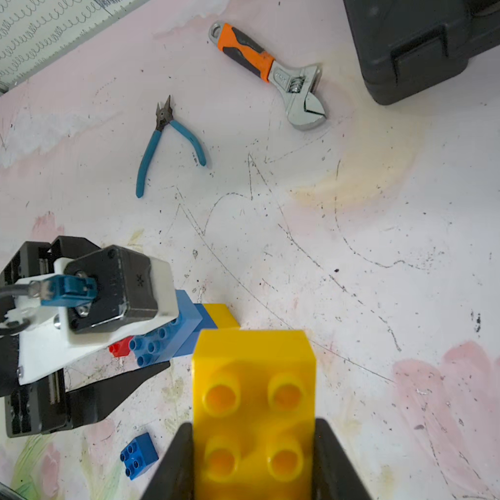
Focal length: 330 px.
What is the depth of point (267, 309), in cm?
33.0
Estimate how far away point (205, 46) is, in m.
0.42
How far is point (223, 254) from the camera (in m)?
0.37
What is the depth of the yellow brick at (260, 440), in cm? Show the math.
Physical span ≈ 3.0 cm
Opposite edges: (193, 440), (312, 440)
Span in the image = 312 - 193 = 119 px
Depth = focal length · physical span / span in the image = 330 · 3.0 / 119 = 8.3 cm
